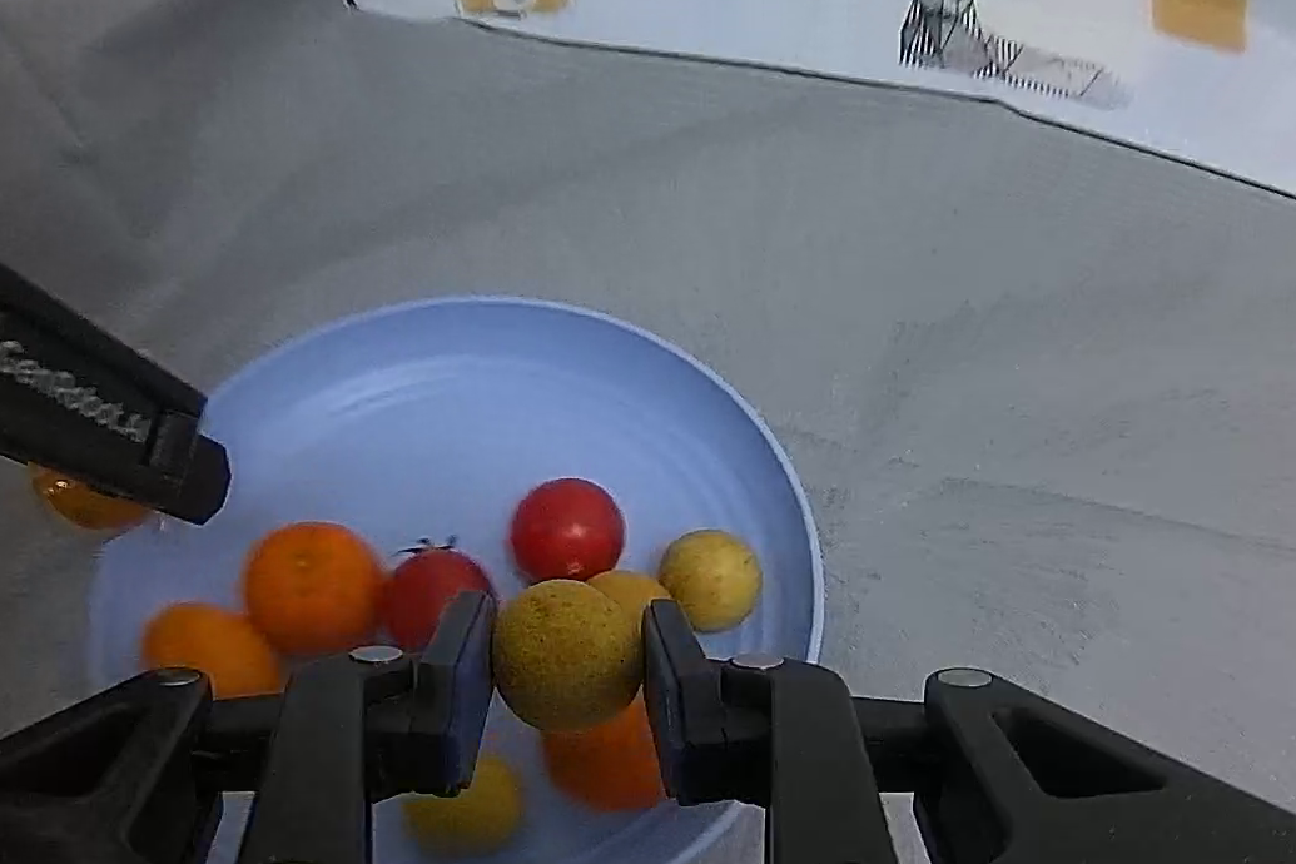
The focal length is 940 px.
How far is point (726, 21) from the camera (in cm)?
45.6
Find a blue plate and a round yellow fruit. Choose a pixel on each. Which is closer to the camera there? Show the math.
Blue plate: pixel (407, 425), depth: about 28.9 cm
Round yellow fruit: pixel (567, 645), depth: about 12.7 cm
Compare the depths: 12.7 < 28.9
Closer to the camera: round yellow fruit
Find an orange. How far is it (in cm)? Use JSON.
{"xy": [311, 577], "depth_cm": 23.1}
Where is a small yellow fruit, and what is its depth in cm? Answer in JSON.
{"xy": [477, 820], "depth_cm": 19.8}
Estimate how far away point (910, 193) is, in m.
0.356
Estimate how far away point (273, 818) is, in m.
0.066
